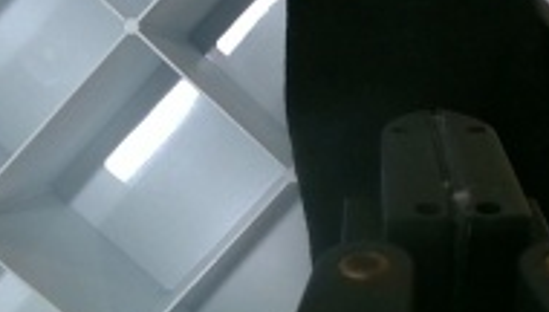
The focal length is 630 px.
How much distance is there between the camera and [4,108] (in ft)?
0.766

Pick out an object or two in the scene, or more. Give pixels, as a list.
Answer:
- black folded cloth [426,73]

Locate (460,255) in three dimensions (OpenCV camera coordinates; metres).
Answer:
(0.023, 0.013, 0.077)

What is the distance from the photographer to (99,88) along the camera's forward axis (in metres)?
0.191

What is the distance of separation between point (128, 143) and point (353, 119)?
11.4cm

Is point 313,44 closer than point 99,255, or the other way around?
point 313,44

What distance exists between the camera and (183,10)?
19.3 cm

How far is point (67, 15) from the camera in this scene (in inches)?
8.92

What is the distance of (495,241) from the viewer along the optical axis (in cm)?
7.5

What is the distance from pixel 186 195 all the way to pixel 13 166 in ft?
0.206

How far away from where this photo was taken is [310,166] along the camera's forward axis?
143 mm

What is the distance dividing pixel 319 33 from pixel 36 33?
127mm

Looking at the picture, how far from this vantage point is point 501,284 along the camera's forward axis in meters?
0.077

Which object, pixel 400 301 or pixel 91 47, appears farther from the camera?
pixel 91 47

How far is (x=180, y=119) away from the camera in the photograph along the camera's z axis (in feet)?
0.747

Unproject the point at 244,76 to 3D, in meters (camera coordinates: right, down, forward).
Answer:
(-0.010, -0.028, 0.223)

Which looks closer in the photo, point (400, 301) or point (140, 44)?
point (400, 301)
